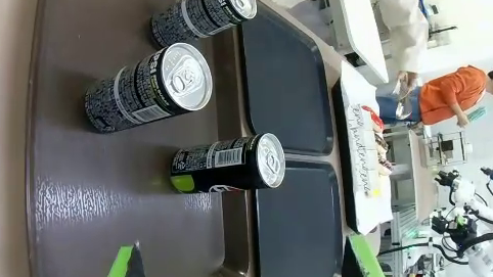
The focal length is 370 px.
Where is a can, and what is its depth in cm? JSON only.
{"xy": [169, 84], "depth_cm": 25.5}
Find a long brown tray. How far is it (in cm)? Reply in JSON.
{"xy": [100, 196], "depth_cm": 32.8}
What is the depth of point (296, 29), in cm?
74.9
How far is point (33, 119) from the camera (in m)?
0.28
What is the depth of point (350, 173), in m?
0.84
